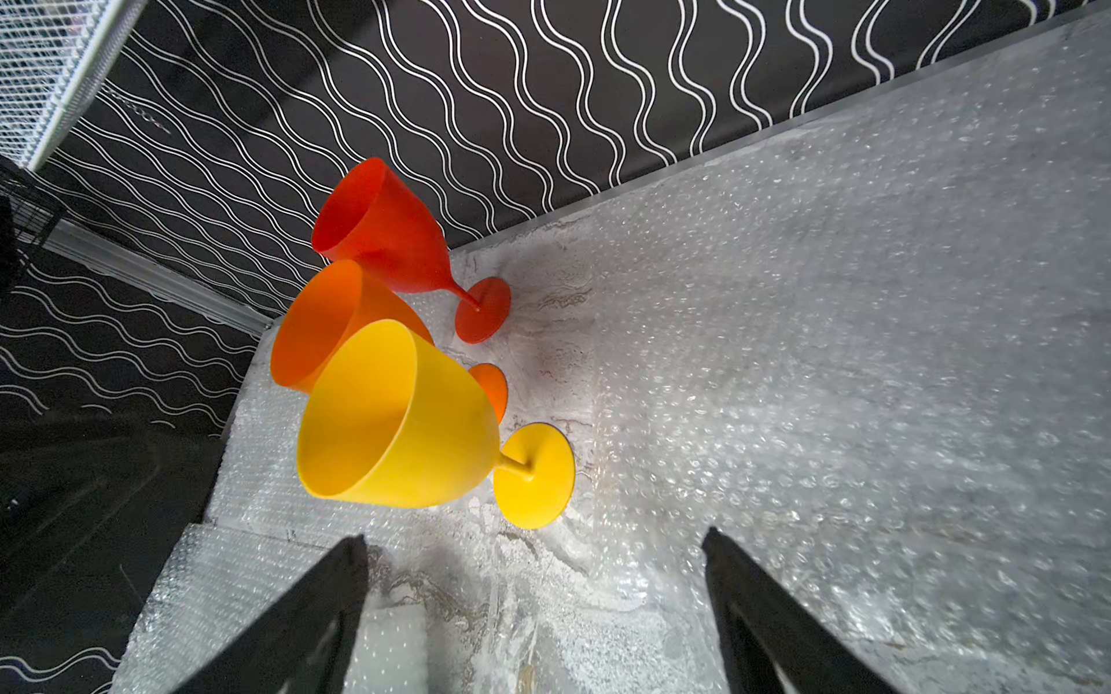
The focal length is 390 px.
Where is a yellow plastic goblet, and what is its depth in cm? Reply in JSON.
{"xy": [376, 384], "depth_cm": 22.8}
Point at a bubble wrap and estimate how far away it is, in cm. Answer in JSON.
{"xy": [808, 338], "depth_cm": 24.7}
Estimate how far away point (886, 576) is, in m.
0.19
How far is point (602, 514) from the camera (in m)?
0.27
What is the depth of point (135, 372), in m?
0.65
